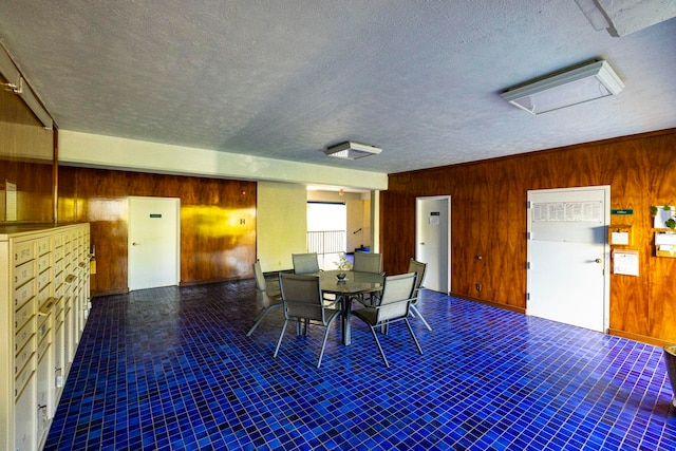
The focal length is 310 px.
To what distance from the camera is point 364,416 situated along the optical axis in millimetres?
2248

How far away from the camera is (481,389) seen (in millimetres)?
2625

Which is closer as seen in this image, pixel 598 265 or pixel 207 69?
pixel 207 69

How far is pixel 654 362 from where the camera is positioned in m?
3.19

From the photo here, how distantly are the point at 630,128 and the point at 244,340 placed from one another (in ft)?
16.4

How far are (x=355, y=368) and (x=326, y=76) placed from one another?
257 centimetres

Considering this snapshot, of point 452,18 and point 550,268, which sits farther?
point 550,268

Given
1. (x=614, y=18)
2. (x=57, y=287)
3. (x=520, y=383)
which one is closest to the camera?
(x=614, y=18)

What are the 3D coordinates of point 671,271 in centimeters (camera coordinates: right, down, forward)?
(378, 53, 352)

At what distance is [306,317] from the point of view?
319 cm

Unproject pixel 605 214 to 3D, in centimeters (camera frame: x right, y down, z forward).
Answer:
(343, -14, 398)

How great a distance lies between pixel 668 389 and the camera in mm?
2668

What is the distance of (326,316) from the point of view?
10.9 feet

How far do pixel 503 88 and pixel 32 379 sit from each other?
136 inches

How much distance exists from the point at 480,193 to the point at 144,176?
20.4 feet

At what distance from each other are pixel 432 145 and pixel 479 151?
89 cm

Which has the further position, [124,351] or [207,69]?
[124,351]

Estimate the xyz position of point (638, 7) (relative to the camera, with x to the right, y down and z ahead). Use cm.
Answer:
(131, -95, 135)

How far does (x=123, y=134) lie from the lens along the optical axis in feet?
12.8

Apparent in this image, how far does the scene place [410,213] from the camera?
6.70 m

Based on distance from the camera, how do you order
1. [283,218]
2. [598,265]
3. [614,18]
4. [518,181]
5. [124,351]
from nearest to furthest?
[614,18]
[124,351]
[598,265]
[518,181]
[283,218]

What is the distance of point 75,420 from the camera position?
2.17 m

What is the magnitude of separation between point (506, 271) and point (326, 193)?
24.2 feet
